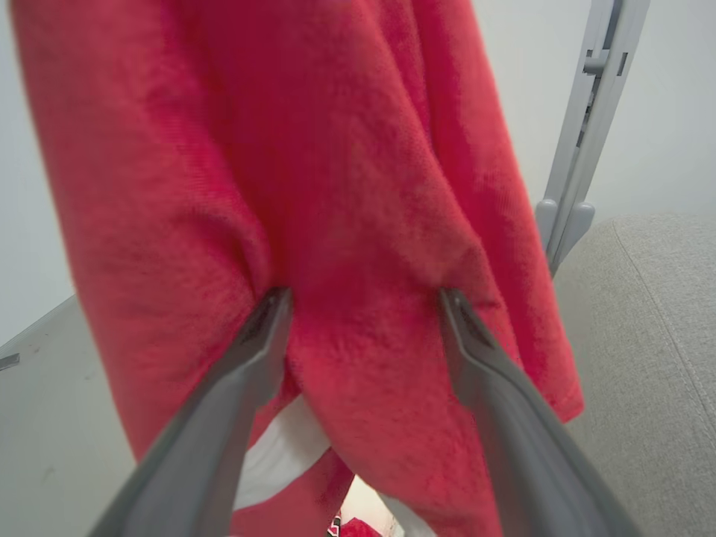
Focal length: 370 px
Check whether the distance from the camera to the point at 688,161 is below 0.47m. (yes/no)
no
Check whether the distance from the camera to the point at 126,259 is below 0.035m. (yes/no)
no
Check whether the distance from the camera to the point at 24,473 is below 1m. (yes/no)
yes
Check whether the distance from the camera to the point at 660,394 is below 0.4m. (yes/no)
yes
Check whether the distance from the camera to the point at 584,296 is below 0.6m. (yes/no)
yes
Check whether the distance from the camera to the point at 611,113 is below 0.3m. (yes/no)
no
